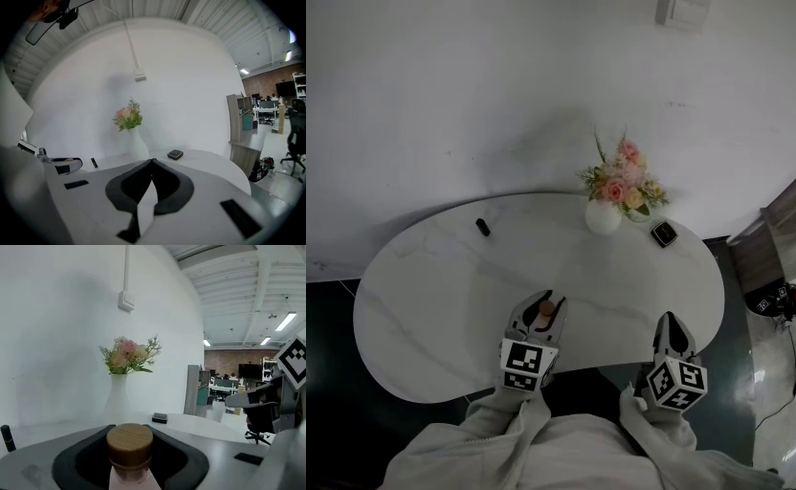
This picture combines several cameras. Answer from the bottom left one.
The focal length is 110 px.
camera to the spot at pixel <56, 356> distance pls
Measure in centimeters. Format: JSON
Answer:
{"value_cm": 28.5}
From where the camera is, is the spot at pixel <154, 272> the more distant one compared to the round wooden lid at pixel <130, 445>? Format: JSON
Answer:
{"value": true}
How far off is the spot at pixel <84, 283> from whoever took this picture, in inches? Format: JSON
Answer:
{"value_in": 13.7}
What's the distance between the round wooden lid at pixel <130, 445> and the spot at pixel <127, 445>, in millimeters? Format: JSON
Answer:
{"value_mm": 2}
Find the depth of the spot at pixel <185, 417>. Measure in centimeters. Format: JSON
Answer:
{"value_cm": 50.9}
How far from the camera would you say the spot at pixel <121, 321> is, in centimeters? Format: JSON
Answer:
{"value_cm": 52.1}
